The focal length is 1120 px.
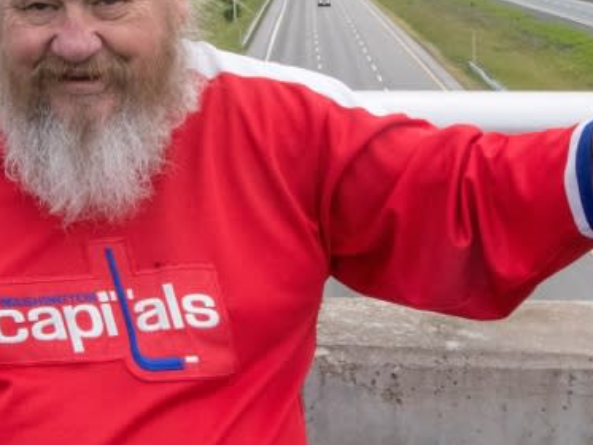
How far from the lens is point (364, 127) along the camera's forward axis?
2.10 metres

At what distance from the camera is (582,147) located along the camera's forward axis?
6.25ft

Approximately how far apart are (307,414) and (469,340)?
392 mm

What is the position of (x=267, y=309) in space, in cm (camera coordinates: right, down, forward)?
(-5, 16, 206)

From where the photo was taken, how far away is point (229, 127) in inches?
84.3

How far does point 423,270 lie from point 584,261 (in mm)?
2170

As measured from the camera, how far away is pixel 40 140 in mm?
2193

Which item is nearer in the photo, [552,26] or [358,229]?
[358,229]

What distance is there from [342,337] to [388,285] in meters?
0.34

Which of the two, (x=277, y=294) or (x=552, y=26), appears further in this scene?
(x=552, y=26)

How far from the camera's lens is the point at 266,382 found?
82.2 inches

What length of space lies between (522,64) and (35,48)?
2.66 meters

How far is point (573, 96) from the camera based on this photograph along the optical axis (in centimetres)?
238

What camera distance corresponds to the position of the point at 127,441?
2.00 metres

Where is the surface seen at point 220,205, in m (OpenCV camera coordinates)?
(-0.14, -0.03, 2.07)

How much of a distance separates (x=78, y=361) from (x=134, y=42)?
62 centimetres

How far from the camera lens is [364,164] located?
210cm

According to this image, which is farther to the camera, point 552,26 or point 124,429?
point 552,26

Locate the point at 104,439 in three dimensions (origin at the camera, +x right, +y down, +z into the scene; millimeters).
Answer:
(-336, 378, 1989)

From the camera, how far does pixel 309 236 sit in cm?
211

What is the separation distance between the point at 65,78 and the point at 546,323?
1185 mm
